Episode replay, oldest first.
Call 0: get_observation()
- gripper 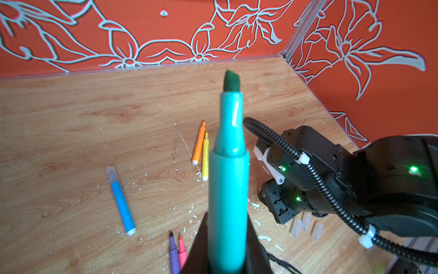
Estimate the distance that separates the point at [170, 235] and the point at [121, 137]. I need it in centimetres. ~23.2 centimetres
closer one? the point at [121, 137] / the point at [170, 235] the point at [170, 235]
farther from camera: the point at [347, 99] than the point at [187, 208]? yes
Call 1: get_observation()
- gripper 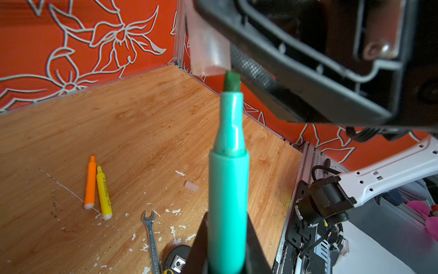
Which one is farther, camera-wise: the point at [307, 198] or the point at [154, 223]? the point at [307, 198]
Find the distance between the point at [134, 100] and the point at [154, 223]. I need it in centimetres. ~38.8 centimetres
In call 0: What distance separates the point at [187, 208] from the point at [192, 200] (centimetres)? ~1.9 centimetres
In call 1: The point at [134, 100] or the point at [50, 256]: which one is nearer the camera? the point at [50, 256]
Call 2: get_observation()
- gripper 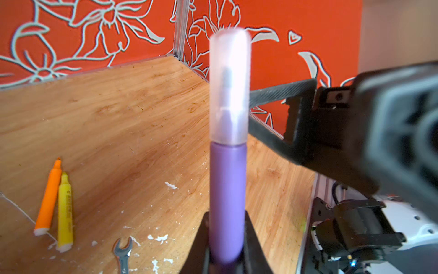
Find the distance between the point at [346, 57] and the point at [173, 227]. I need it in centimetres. ~58.6 centimetres
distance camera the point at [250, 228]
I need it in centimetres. ~7.8 centimetres
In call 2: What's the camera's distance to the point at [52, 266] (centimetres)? ~21.3 centimetres
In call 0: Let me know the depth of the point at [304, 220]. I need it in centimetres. ~36.7 centimetres
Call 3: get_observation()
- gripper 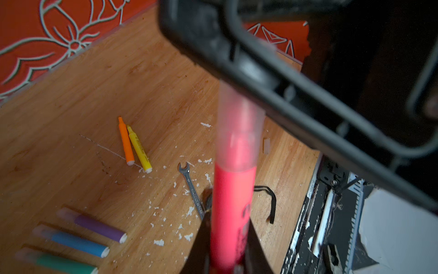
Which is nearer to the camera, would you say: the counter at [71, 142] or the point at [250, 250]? the point at [250, 250]
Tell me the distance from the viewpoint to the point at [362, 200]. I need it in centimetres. ~37.8 centimetres
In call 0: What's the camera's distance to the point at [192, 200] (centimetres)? ~33.4 centimetres
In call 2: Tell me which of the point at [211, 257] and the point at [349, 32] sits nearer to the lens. the point at [211, 257]
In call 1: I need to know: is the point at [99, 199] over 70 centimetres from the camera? no
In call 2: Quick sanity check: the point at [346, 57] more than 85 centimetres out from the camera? no
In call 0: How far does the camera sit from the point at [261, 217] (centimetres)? ~34.9 centimetres
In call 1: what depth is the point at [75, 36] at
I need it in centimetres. ~43.9 centimetres
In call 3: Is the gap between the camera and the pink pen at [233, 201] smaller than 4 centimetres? no
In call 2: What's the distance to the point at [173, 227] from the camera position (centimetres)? ~28.5 centimetres
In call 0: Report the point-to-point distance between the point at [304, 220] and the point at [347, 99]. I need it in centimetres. ~49.0 centimetres
